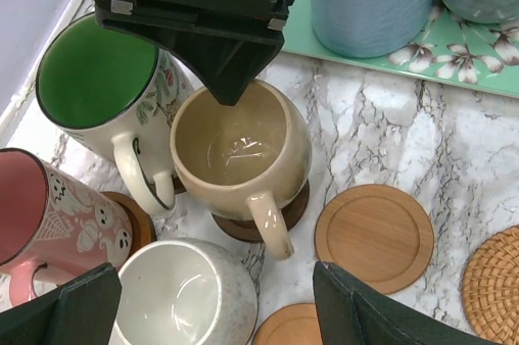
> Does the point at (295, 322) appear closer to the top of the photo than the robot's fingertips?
No.
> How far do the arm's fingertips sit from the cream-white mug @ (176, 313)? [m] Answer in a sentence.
Distance is 0.194 m.
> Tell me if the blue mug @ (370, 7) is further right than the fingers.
yes
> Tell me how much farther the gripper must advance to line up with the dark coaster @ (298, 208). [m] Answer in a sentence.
The dark coaster @ (298, 208) is 0.142 m ahead.
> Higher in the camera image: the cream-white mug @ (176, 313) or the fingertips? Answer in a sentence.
In the camera image, the fingertips appear higher than the cream-white mug @ (176, 313).
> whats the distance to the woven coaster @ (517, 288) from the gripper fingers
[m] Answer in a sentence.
I estimate 0.247 m.
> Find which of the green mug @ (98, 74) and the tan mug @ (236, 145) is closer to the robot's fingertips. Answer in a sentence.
My pick is the tan mug.
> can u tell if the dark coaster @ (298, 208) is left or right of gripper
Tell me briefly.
Right for the dark coaster @ (298, 208).
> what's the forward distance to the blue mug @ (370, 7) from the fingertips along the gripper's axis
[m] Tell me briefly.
0.238 m more.
